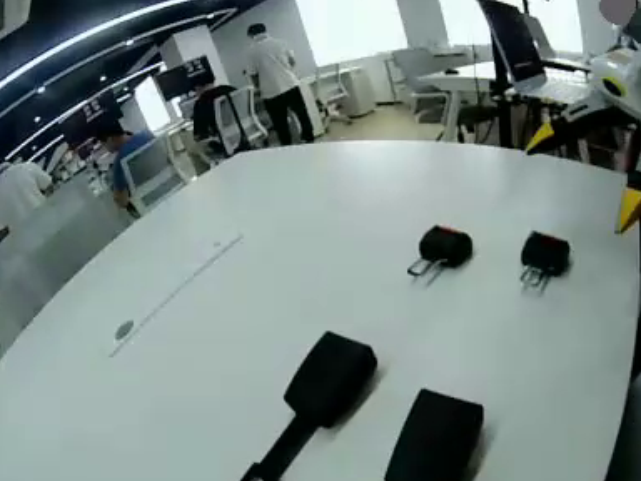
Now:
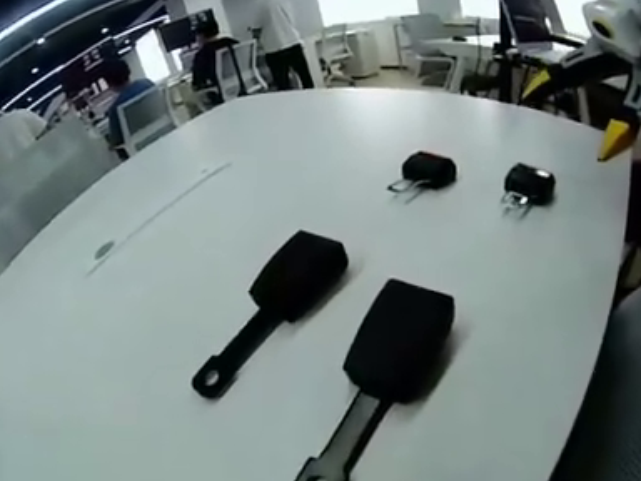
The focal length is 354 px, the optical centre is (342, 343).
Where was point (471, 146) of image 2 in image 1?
[483, 208]
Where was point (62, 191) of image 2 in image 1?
[72, 252]
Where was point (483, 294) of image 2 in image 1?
[508, 388]
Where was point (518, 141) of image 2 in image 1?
[527, 198]
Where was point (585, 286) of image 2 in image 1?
[603, 365]
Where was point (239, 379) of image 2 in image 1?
out of view
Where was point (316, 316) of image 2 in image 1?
[351, 419]
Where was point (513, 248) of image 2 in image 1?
[534, 331]
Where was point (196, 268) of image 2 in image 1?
[223, 361]
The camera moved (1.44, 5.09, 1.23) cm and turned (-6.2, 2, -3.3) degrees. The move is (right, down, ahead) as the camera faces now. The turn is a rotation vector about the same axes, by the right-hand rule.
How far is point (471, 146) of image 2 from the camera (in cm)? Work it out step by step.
Same point in image 1: (483, 208)
Lens distortion: too large to triangulate
Estimated depth ~ 40.2 cm
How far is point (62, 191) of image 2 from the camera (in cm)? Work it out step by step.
Same point in image 1: (72, 252)
Lens distortion: too large to triangulate
Estimated depth ~ 75.6 cm
